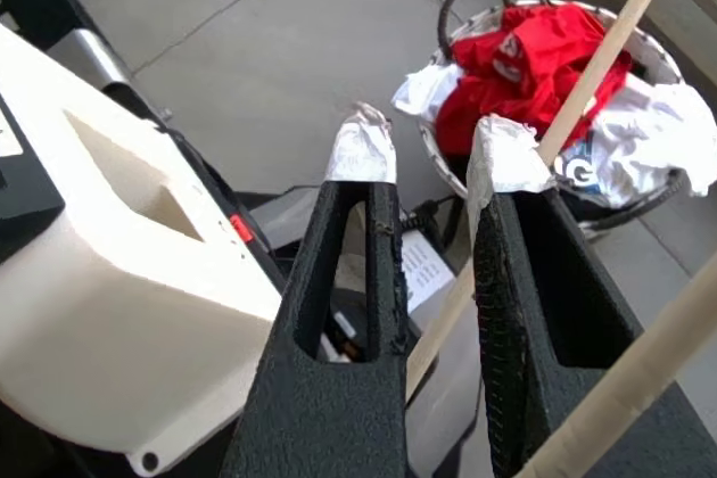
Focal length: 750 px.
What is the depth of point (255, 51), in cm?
151.2
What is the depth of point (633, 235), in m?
1.297
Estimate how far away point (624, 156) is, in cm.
98.6
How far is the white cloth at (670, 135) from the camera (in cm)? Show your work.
Actual size ≈ 15.8 cm
Edge pixels: (592, 146), (716, 129)
Apparent size = √((716 - 592)² + (146 - 129)²) = 125 px
Distance = focal length · actual size / apparent size = 750 · 15.8 / 125 = 94.8 cm
